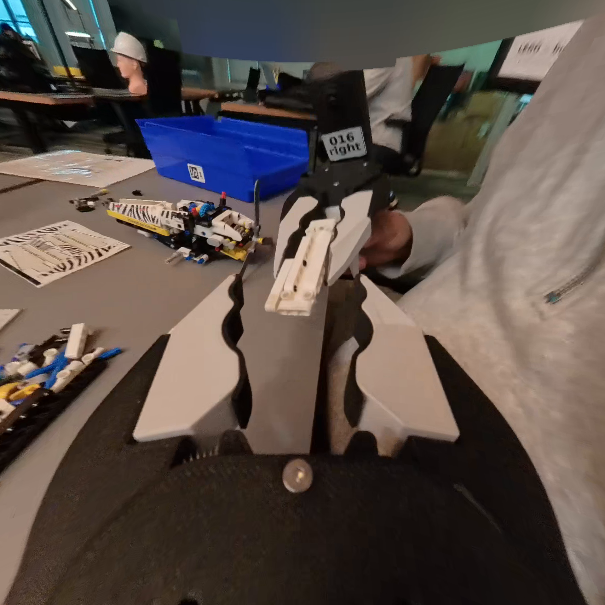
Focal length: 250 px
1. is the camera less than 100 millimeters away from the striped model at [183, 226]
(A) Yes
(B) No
(B)
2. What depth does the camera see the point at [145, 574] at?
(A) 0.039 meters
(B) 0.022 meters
(A)
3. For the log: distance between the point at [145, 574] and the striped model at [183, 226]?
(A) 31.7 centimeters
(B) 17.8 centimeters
(A)
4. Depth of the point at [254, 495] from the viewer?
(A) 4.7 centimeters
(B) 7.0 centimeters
(A)
